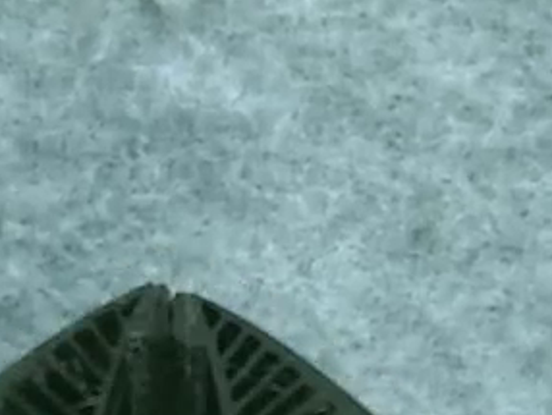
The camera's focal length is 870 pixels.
What distance is there between point [60, 182] and point [543, 163]? Measure in inches. Round it. Just the number.
3
Estimate the real-world distance between point [394, 45] and point [8, 392]. Measure in inches. Round it. Just the number.
3
What's the distance from my viewpoint to point [103, 110]? Measure in inches. Round it. Just the number.
5
Report the depth value at point [543, 163]. Measure in inches. Round it. Just the number.
5
Going by depth from the camera, is point [8, 392] the nearer one relative to point [533, 120]?
Yes.
What's the z-distance of point [394, 45] from the camera? Measure in inches. Round it. Just the number.
5
Tell me the distance between the camera and point [278, 298]. Measure in inches. Round it. Just the number.
5
From this vantage point, how far off is point [60, 182]? Measure in inches. Round it. Just the number.
5
